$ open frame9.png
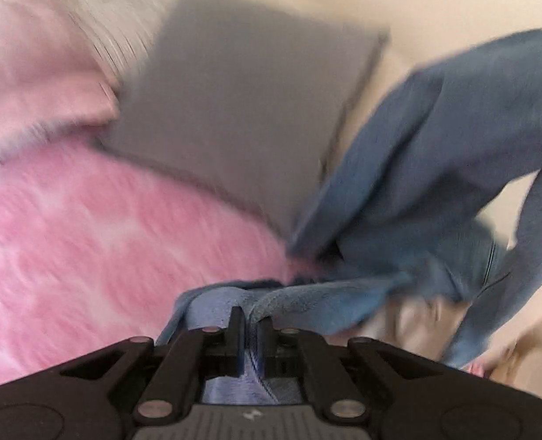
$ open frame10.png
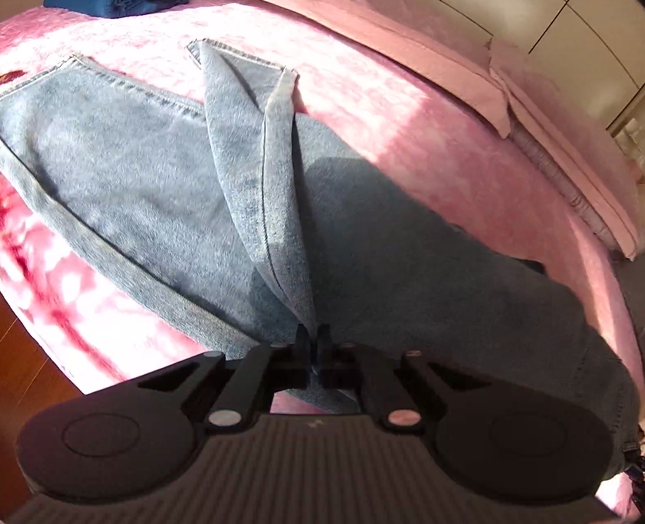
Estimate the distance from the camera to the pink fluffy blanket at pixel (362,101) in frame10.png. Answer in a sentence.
From the lens, the pink fluffy blanket at pixel (362,101) in frame10.png is about 40.0 centimeters away.
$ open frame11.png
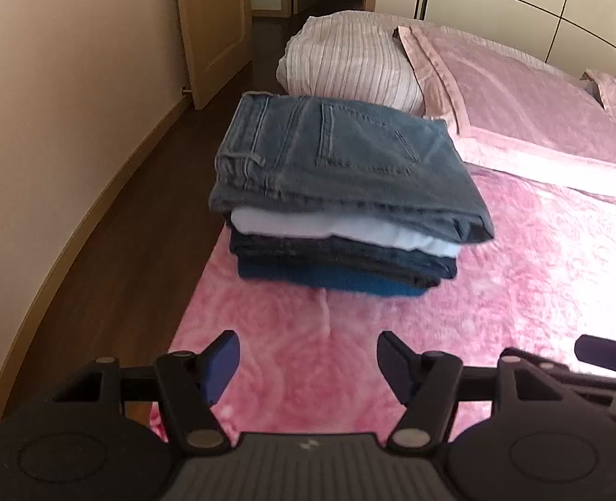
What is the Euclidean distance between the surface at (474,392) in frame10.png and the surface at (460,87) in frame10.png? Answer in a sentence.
A straight line from the surface at (474,392) in frame10.png to the surface at (460,87) in frame10.png would be 66.8 centimeters long.
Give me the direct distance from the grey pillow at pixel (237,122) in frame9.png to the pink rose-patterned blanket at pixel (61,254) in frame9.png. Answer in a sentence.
The grey pillow at pixel (237,122) in frame9.png and the pink rose-patterned blanket at pixel (61,254) in frame9.png sit about 31.5 centimeters from each other.
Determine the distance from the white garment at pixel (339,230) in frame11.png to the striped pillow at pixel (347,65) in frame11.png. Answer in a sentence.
distance from the white garment at pixel (339,230) in frame11.png to the striped pillow at pixel (347,65) in frame11.png is roughly 51.7 centimeters
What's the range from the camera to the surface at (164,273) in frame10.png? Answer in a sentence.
The z-distance from the camera to the surface at (164,273) in frame10.png is 16.0 centimeters.
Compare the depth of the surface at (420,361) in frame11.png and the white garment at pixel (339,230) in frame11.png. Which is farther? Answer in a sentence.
Of the two, the surface at (420,361) in frame11.png and the white garment at pixel (339,230) in frame11.png, the farther is the white garment at pixel (339,230) in frame11.png.
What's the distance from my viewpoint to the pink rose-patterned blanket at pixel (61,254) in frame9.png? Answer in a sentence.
Seen from the camera, the pink rose-patterned blanket at pixel (61,254) in frame9.png lies at a depth of 38.8 centimeters.
